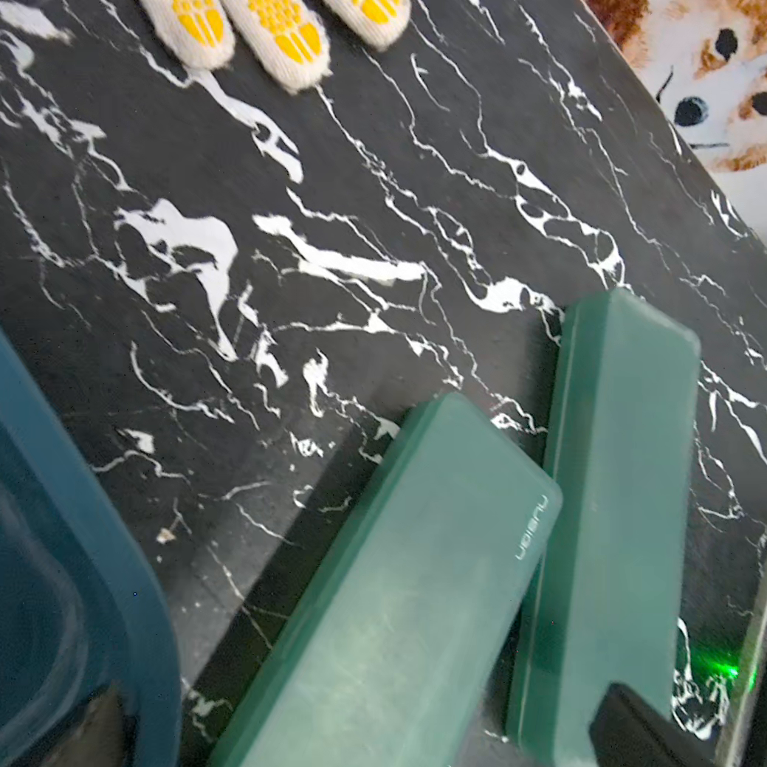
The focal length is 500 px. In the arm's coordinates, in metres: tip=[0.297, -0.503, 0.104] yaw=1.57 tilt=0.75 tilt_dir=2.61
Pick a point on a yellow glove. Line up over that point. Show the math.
Yellow glove: at (281, 29)
Going straight down, the gripper lands at: (262, 624)
Gap right in the image ≈ -0.002 m
Gap up in the image ≈ 0.205 m
Image right, in the arm's axes = (cos(yaw), sin(yaw)) = (cos(1.57), sin(1.57)) = (0.001, 1.000)
Image up, in the arm's axes = (-sin(yaw), cos(yaw)) = (-1.000, 0.001)
Move = gap right * image right + gap up * image up = -0.002 * (0.001, 1.000) + 0.205 * (-1.000, 0.001) = (-0.205, -0.002) m
New position = tip + move = (0.297, -0.503) + (-0.205, -0.002) = (0.092, -0.505) m
Length of the move = sqrt((-0.205)^2 + (-0.002)^2) = 0.205 m
Lined up before the move (within 0.02 m)? 0.205 >= 0.02, so no
